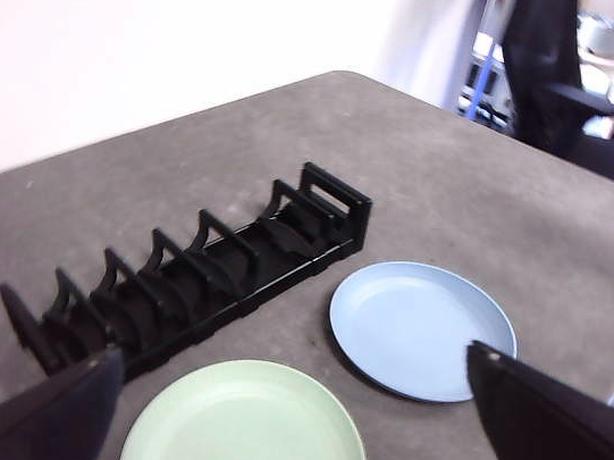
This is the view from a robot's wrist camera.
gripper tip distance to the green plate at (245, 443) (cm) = 35.9
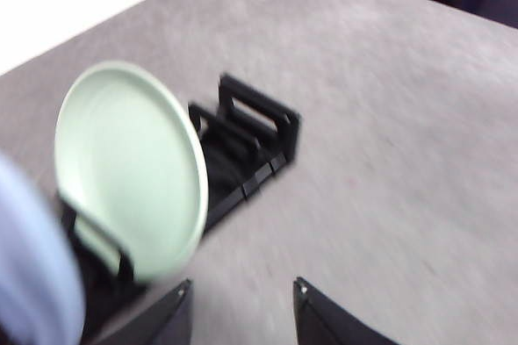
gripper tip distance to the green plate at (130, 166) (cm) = 28.5
